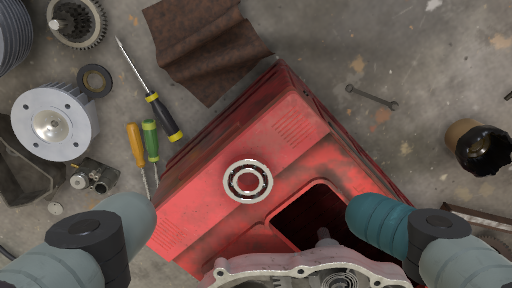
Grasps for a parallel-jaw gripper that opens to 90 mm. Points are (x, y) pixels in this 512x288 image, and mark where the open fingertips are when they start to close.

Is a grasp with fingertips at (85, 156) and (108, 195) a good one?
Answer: Yes

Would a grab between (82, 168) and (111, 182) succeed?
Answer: No

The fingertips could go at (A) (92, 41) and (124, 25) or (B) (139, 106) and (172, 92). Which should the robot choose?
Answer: B

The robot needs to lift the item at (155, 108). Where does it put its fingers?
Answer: [[138, 94], [159, 83]]

